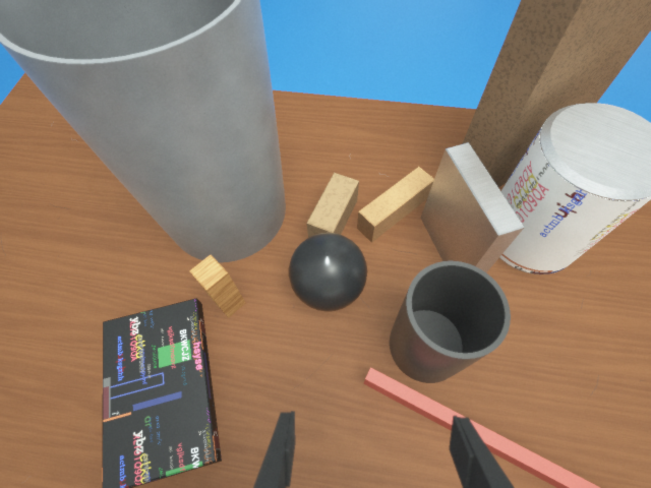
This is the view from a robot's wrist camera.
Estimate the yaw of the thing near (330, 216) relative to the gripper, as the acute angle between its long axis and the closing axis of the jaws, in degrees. 68°
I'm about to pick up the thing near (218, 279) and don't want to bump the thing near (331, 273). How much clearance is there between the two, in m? 0.037 metres
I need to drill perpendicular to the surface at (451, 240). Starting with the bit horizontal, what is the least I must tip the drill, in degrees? 0°
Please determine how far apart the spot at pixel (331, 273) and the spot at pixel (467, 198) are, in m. 0.099 metres
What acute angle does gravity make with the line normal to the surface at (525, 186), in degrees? 90°
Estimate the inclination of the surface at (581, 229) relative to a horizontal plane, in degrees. 90°
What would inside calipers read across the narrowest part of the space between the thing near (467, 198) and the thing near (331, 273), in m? 0.066 metres
